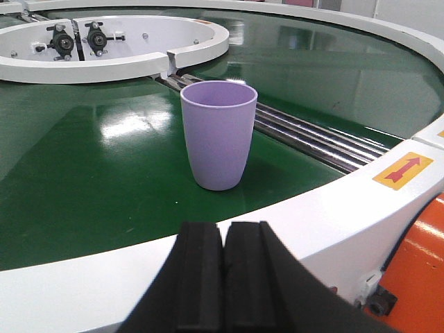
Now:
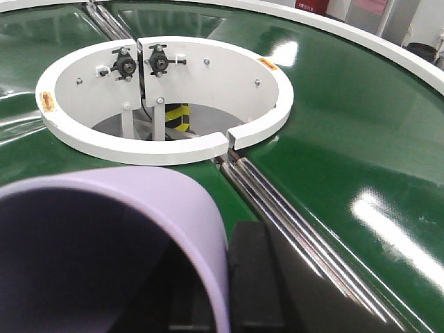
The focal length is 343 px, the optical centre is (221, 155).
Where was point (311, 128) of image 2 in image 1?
[250, 56]
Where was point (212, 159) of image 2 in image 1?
[155, 77]
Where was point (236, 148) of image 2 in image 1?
[178, 66]
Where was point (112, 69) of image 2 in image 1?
[48, 46]
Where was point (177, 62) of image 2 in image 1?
[115, 38]
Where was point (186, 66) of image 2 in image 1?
[125, 44]
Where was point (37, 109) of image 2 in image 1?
out of view
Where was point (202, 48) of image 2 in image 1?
[138, 23]
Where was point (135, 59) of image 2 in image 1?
[72, 37]
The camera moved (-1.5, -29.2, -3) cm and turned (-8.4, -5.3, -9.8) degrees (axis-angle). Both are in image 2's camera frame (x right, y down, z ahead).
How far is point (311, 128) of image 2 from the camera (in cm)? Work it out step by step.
In image 1: (250, 56)
Lens distortion: small
Without the rotation = (250, 56) rotated by (8.4, 5.3, 9.8) degrees = (307, 7)
Parallax in y = 7 - 128 = -121 px
Pixels from centre = 7 - 155 = -148 px
Depth = (focal length × move down - pixels from centre × move ahead) / parallax = (343 × (-29.2) - (-148) × (-3)) / (-121) = (-10015.6 - 444) / (-121) = -10459.6 / (-121) = 86.4 cm
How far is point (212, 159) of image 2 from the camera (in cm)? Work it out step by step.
In image 1: (155, 77)
Lens distortion: small
Without the rotation = (155, 77) rotated by (8.4, 5.3, 9.8) degrees = (204, 15)
Parallax in y = 15 - 159 = -144 px
Pixels from centre = 15 - 155 = -140 px
Depth = (focal length × move down - pixels from centre × move ahead) / parallax = (343 × (-29.2) - (-140) × (-3)) / (-144) = (-10015.6 - 420) / (-144) = -10435.6 / (-144) = 72.5 cm
